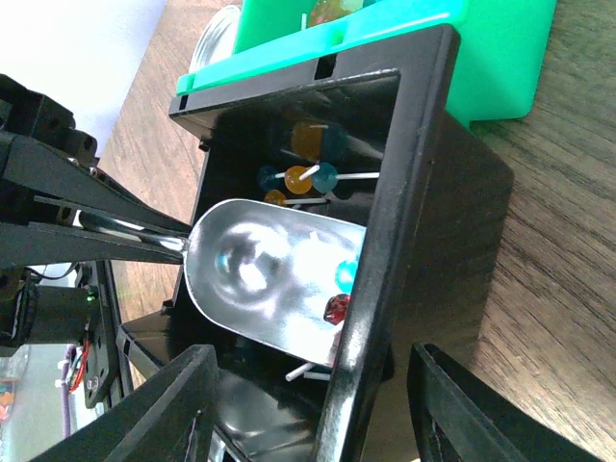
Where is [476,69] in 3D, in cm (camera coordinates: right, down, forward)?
(5.0, -4.7, 10.9)

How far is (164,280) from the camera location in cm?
33.4

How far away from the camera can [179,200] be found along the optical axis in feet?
1.120

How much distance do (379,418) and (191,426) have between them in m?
0.045

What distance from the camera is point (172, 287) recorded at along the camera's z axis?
319 mm

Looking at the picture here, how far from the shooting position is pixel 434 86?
3.03 inches

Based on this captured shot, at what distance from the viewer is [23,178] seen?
153 mm

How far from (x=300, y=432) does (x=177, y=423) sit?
5.2 cm

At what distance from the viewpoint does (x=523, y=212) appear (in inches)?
5.28

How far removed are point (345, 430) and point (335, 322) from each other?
2.94 inches

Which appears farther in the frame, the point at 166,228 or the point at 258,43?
the point at 258,43

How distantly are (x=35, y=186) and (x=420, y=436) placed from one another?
16.8 cm

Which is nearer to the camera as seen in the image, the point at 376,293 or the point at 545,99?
the point at 376,293

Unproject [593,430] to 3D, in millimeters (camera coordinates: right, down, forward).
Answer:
(84, 59, 109)

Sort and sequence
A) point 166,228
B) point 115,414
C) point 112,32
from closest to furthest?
point 115,414 < point 166,228 < point 112,32

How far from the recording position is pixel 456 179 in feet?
0.329

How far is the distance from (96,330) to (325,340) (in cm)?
35.6

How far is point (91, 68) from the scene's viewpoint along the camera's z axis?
546mm

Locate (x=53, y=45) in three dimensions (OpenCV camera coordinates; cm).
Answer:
(-34.6, -25.4, 50.9)

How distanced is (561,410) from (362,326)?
85 mm

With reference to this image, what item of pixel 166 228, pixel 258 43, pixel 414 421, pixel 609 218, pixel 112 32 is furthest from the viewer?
pixel 112 32

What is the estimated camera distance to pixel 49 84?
535 millimetres
